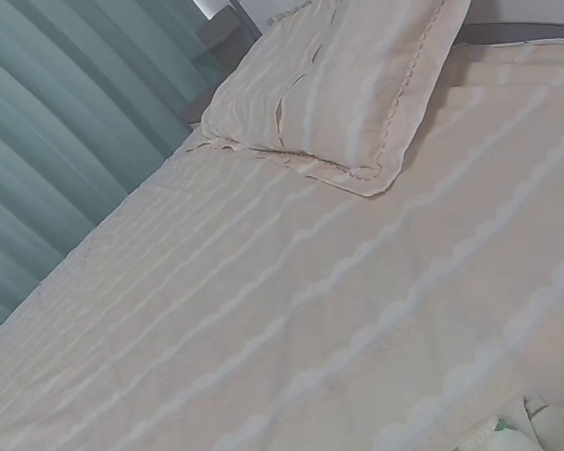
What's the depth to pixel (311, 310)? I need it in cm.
The camera is 31.8 cm from pixel (311, 310).
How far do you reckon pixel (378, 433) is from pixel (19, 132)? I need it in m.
1.504 m
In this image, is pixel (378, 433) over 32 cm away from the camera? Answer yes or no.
no
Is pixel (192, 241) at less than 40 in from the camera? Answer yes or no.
yes
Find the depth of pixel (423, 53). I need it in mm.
That's 459 mm.
